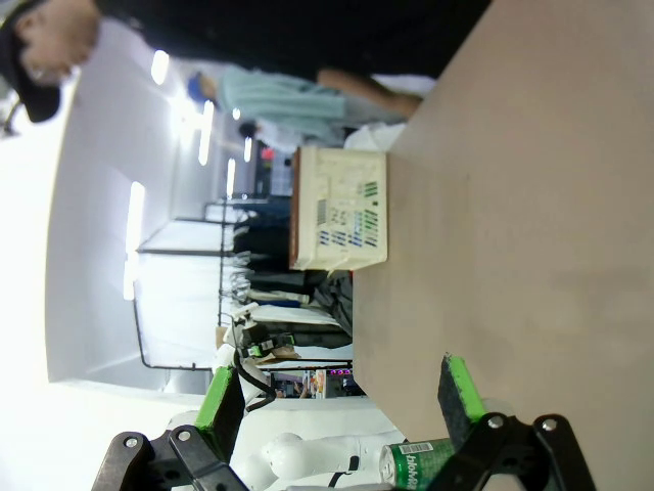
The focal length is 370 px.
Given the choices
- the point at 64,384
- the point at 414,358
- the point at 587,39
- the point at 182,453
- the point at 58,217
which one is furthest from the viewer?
the point at 58,217

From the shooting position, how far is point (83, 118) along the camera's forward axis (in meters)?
2.208

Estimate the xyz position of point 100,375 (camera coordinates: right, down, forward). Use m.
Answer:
(-1.690, 0.915, 2.309)

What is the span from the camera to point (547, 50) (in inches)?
10.89

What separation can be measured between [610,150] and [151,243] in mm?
2575

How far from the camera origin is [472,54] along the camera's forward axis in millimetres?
425

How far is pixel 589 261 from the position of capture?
24.3cm

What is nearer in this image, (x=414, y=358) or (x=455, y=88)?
(x=455, y=88)

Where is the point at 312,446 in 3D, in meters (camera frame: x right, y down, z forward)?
(-0.043, 0.508, 0.888)

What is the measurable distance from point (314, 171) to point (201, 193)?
412.1 centimetres

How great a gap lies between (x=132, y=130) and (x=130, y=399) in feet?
7.686

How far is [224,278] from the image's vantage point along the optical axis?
2.350m

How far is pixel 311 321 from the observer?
79.85 inches

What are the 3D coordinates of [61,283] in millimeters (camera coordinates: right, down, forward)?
(-1783, 210, 2049)

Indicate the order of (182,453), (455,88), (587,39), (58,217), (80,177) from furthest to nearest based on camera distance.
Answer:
1. (80,177)
2. (58,217)
3. (455,88)
4. (587,39)
5. (182,453)

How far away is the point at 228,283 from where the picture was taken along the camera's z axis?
228.1 centimetres

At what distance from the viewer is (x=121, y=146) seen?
276.1cm

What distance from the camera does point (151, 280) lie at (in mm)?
2358

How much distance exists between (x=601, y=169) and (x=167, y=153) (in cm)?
401.0

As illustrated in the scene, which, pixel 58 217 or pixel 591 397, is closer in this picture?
pixel 591 397

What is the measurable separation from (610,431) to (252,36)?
67.8 centimetres

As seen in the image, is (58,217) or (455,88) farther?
(58,217)

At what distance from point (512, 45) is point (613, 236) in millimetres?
246
